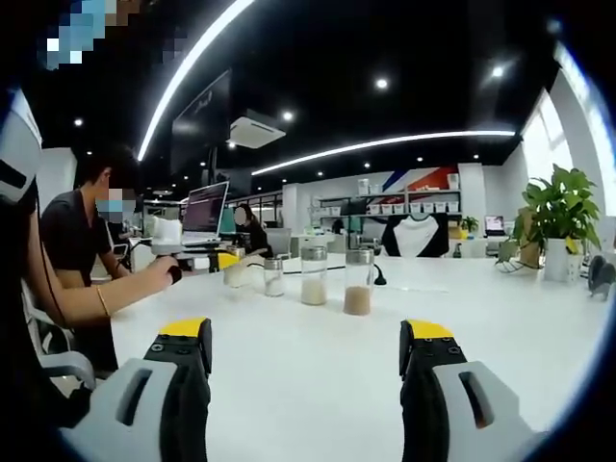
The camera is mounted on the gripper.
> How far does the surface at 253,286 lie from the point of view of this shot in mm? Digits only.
552
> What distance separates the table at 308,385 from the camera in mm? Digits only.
167
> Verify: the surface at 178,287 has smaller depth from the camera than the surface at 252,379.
Nope.
